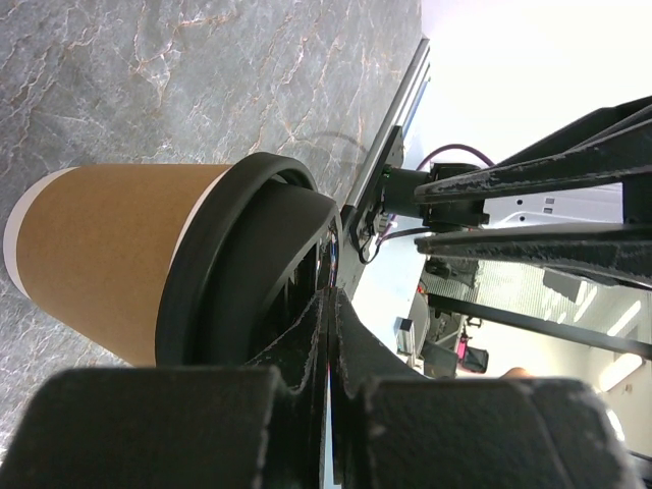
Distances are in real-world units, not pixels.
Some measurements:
The vector from the spot at [390, 301] to the spot at [451, 305] has a length of 142 inches.
The spot at [258, 296] and the spot at [44, 64] sit about 5 inches from each other.
In the comparison between the spot at [180, 225] and the spot at [451, 305], the closer to the camera is the spot at [180, 225].
Checking the spot at [44, 64] against the spot at [388, 255], the farther from the camera turns out to be the spot at [388, 255].
The distance between the lens and the spot at [631, 85] is 24 inches.
The distance between the camera and the spot at [258, 296] comes out to 4 inches.
The vector from the spot at [388, 255] to the spot at [180, 225] has a length of 24 inches.
